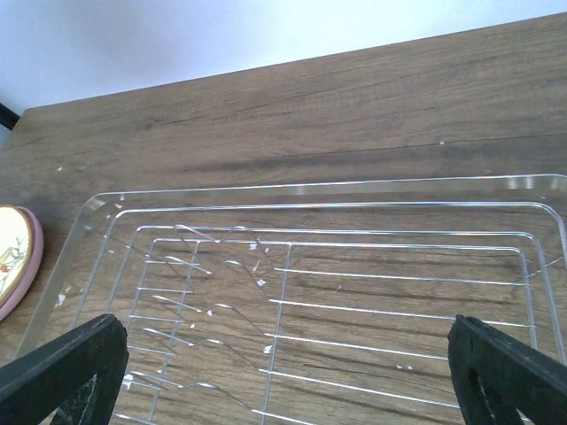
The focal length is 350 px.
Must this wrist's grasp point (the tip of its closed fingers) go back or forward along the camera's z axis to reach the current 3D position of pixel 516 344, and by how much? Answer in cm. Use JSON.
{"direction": "back", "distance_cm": 2.2}

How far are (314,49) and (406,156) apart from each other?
8.67 inches

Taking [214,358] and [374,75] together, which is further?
[374,75]

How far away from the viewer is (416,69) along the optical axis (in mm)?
419

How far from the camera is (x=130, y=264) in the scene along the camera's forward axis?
0.43 meters

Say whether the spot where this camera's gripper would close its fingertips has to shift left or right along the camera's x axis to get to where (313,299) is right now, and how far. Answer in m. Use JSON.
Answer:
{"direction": "right", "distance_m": 0.029}

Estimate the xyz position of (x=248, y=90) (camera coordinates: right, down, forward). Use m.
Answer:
(-0.049, -0.179, 0.508)

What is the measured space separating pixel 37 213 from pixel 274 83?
1.399 feet

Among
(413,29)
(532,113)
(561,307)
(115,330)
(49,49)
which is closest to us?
(115,330)

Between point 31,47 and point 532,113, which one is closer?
point 532,113

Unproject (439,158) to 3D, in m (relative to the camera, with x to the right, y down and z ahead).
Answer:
(0.163, -0.056, 0.355)

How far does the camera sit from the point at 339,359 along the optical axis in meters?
0.30

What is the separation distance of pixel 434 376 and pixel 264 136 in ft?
1.07

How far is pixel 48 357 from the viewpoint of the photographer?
67 mm

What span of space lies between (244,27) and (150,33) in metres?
0.14

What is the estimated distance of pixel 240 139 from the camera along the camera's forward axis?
0.47 meters

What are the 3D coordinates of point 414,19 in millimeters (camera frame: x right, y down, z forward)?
(162, -236, 419)

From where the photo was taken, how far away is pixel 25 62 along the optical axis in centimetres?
59.6

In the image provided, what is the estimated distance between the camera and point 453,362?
92mm

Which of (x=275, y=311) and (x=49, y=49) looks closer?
(x=275, y=311)

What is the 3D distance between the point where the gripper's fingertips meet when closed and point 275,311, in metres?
0.25

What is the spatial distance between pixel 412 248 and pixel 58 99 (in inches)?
28.29

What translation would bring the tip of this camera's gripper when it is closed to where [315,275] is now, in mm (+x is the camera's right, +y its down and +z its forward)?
(32, 28, 248)

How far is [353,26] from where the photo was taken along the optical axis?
17.33 inches

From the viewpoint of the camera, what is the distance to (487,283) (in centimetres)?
28.7

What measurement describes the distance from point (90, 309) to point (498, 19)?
600mm

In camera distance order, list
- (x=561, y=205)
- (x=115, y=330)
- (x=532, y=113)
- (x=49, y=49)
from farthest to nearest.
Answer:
(x=49, y=49), (x=532, y=113), (x=561, y=205), (x=115, y=330)
